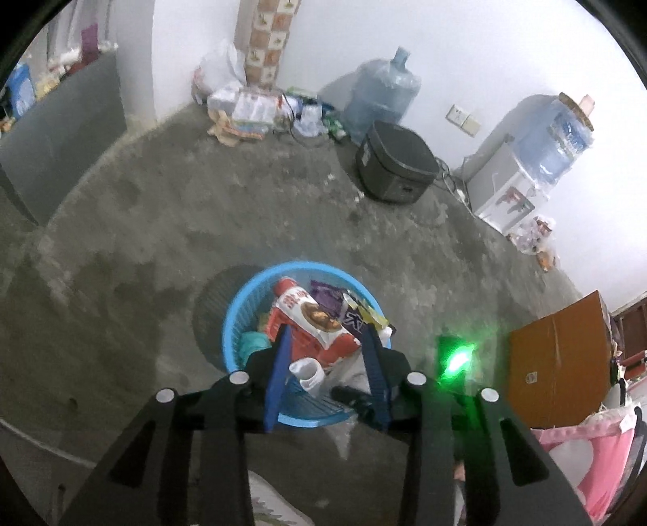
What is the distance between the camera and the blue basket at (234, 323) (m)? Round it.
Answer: 0.32 m
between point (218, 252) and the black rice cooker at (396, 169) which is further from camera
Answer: The black rice cooker at (396, 169)
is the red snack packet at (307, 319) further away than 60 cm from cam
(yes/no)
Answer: No
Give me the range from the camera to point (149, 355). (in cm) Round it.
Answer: 42 cm
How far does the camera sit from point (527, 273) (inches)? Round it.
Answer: 39 in
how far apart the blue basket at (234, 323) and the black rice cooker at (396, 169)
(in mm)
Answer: 615 mm
